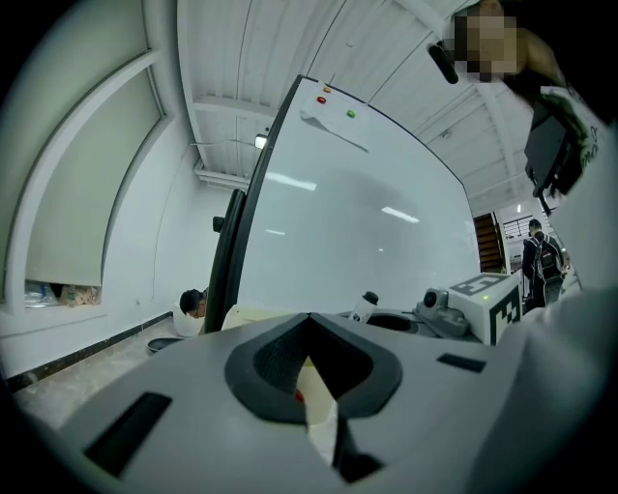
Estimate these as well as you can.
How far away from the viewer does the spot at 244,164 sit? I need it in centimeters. 221.4 cm from the camera.
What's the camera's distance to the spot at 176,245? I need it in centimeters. Its depth is about 211.6 cm.
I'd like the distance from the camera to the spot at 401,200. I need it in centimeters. Maybe 34.0 cm.
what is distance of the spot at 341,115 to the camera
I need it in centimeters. About 32.8 cm from the camera.
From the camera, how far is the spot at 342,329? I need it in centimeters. Depth: 8.0 cm.
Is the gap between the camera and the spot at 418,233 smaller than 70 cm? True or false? true
